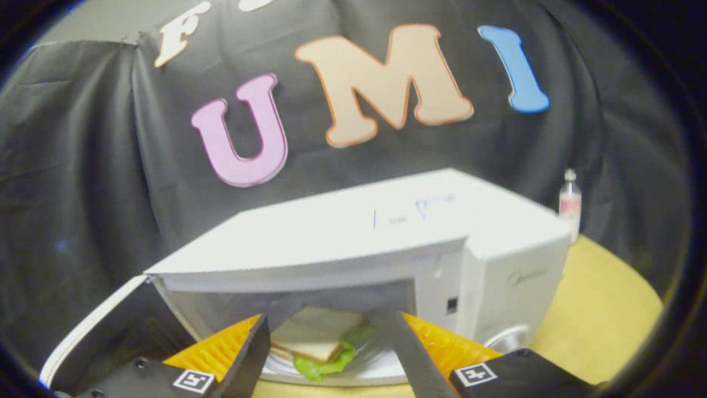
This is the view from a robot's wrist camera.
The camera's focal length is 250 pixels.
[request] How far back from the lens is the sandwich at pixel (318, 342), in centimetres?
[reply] Somewhere near 25.5 centimetres.
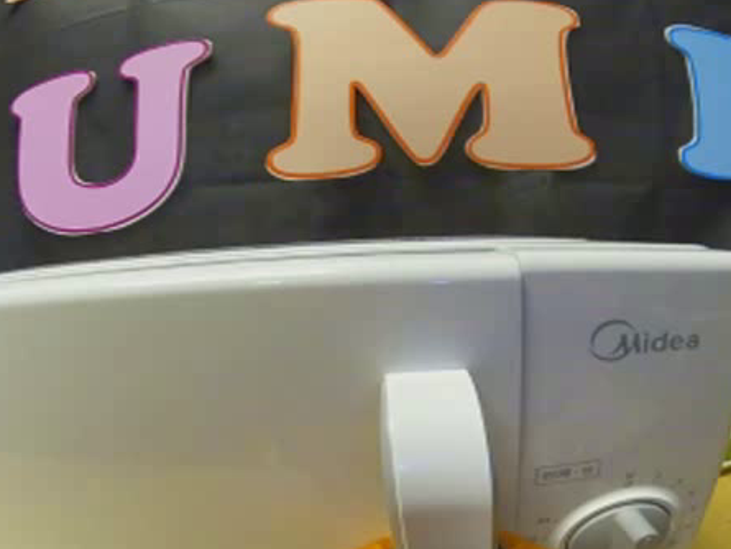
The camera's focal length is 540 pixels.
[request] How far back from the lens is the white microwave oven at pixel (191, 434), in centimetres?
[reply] Somewhere near 13.0 centimetres.
